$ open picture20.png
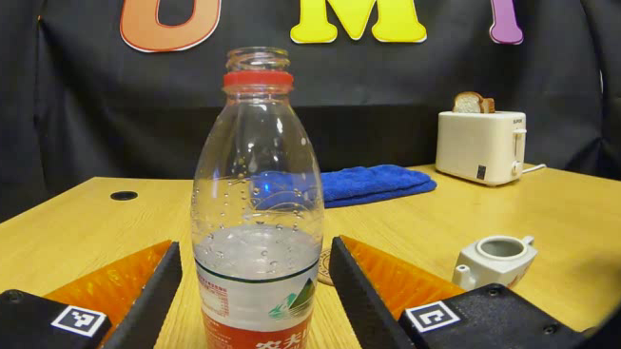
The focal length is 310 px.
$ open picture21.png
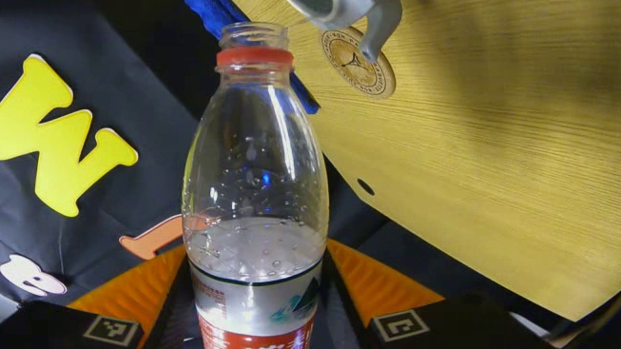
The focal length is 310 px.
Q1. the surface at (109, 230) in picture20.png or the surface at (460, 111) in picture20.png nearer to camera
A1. the surface at (109, 230) in picture20.png

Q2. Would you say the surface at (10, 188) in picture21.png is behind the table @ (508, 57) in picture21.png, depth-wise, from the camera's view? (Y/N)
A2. Y

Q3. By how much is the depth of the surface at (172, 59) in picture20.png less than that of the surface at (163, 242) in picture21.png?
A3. 116 mm

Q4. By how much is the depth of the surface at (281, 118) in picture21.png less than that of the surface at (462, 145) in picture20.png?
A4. 480 mm

